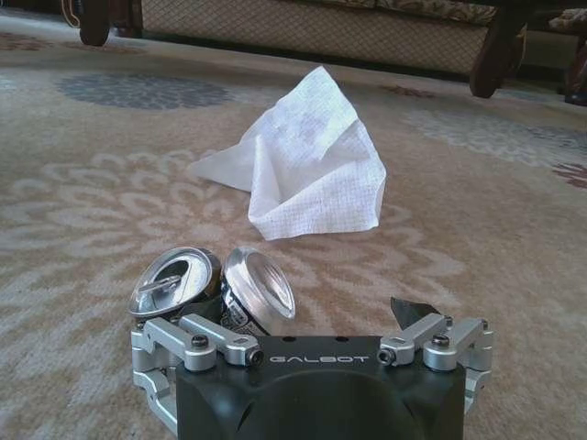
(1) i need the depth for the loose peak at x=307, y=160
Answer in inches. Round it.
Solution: 14 inches.
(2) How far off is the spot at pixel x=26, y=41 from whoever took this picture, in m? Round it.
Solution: 1.20 metres.
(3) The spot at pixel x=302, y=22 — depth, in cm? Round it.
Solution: 165 centimetres.
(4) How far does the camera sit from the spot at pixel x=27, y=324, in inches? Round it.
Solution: 8 inches.
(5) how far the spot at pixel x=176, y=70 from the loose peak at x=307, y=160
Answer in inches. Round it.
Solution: 36 inches.
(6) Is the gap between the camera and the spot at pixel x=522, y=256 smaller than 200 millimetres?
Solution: No.
